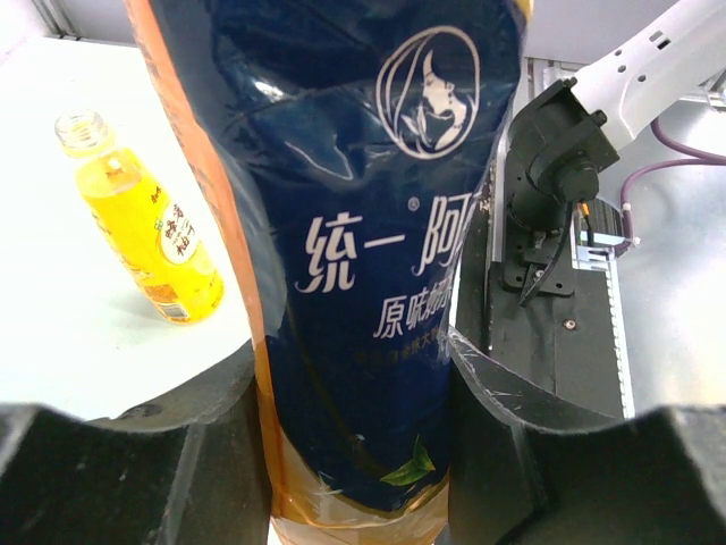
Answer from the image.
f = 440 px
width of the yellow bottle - 5.3 cm
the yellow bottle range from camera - 32.1 cm
